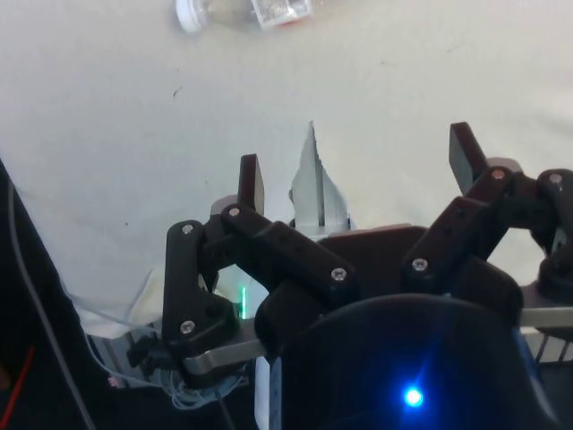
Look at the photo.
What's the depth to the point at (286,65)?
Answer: 0.592 m
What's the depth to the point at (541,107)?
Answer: 0.630 m
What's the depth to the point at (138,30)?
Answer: 0.565 m
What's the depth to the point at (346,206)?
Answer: 0.675 m
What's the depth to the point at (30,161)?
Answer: 0.667 m
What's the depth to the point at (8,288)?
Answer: 1.031 m
